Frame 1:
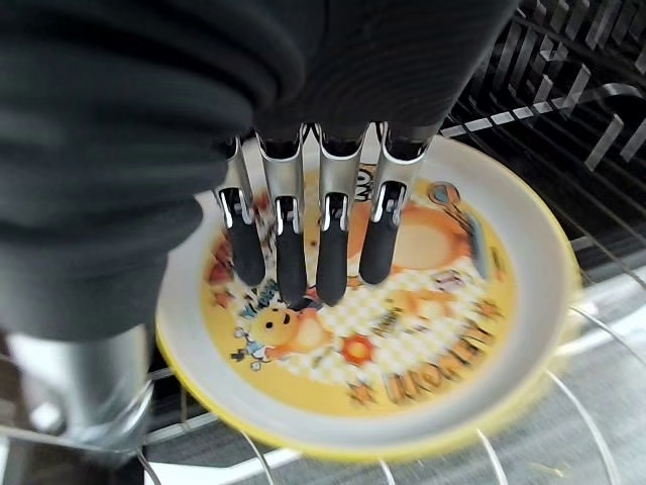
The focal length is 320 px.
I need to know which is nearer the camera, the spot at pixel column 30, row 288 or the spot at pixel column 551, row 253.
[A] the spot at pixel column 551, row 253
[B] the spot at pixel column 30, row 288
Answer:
B
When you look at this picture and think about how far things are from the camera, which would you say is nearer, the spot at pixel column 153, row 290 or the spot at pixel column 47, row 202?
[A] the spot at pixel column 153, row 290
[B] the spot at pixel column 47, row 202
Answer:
B
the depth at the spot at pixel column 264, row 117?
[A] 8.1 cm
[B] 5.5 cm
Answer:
A
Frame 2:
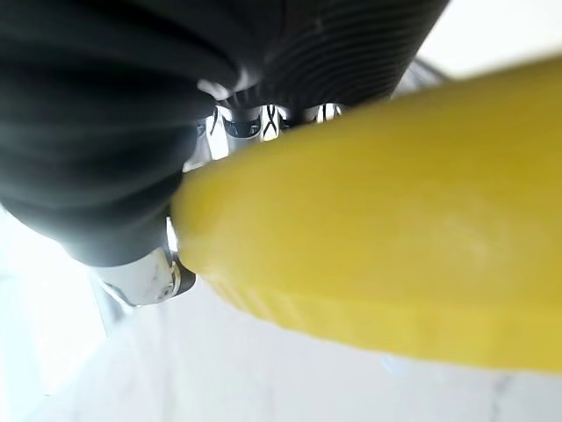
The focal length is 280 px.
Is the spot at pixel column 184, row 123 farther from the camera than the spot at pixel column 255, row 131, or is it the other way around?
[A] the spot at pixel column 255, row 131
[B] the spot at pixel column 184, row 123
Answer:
A
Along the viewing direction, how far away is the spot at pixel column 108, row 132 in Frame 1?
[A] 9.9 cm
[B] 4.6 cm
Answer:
B
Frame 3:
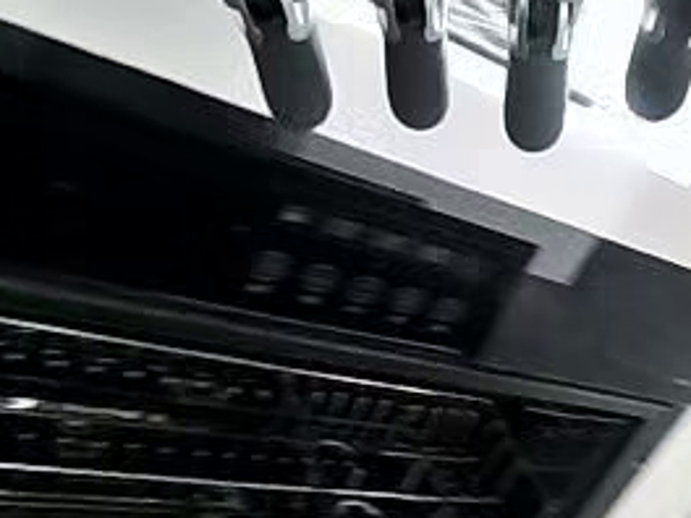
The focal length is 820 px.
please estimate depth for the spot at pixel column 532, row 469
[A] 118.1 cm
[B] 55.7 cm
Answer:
B
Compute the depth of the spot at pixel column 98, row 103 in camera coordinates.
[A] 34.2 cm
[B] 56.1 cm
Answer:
A
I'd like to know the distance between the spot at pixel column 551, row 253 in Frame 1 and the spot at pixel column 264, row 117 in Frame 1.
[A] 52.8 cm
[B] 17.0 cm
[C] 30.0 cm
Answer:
B
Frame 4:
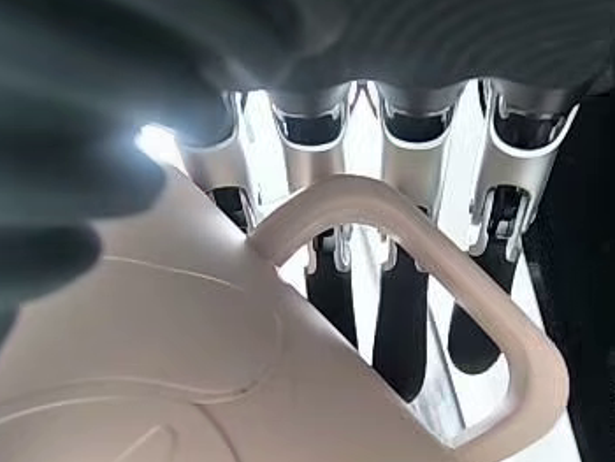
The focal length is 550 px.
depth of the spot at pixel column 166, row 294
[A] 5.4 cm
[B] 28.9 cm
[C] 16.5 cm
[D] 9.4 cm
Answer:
D
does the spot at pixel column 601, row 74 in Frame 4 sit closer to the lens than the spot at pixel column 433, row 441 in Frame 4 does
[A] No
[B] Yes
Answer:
A
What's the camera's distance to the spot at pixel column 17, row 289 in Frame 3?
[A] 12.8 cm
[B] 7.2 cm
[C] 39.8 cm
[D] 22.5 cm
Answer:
C
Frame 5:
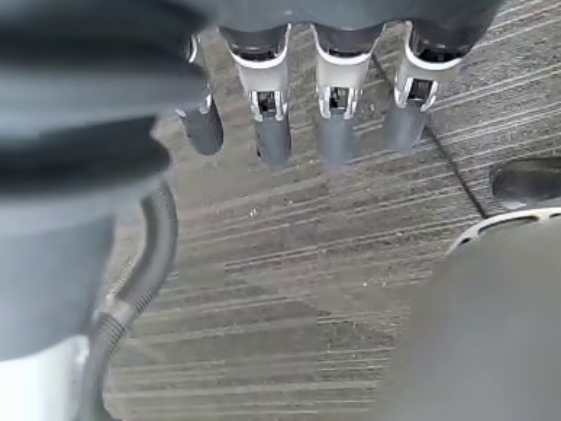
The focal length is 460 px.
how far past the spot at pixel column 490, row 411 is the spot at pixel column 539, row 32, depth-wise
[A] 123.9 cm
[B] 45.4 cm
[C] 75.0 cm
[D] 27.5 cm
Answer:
B
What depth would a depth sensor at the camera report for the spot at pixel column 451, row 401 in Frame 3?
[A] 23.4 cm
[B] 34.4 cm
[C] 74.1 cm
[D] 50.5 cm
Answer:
D
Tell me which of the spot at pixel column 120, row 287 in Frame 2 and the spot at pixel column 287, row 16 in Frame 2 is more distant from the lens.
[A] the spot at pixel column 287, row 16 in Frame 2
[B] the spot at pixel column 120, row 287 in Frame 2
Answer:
B
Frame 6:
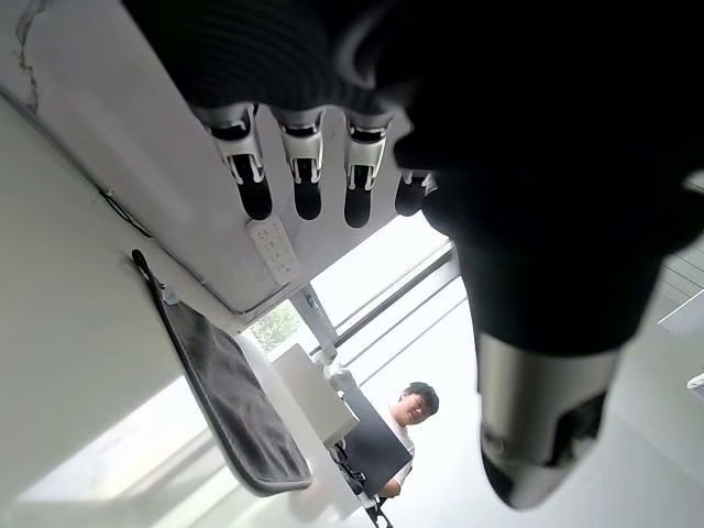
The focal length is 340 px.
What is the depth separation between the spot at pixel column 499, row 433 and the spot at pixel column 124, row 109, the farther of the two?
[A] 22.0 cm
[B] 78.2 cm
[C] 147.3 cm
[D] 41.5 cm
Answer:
D
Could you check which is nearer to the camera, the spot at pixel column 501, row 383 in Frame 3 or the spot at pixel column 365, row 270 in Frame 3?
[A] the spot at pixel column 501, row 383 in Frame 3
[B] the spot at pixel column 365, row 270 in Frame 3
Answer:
B
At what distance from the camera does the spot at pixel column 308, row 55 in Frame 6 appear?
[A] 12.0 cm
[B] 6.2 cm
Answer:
B
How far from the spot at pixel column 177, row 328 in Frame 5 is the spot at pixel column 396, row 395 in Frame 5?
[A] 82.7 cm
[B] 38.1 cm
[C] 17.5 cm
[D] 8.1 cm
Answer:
A
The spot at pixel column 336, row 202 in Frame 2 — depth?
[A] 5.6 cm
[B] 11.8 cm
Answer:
A
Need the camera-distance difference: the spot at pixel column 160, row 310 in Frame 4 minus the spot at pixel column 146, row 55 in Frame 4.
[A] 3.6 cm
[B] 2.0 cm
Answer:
A
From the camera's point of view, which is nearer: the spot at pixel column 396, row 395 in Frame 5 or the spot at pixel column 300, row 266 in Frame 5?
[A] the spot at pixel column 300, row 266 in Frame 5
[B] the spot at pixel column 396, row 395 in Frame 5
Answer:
B
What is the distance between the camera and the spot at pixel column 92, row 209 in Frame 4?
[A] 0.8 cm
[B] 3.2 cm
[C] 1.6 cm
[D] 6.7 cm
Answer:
D
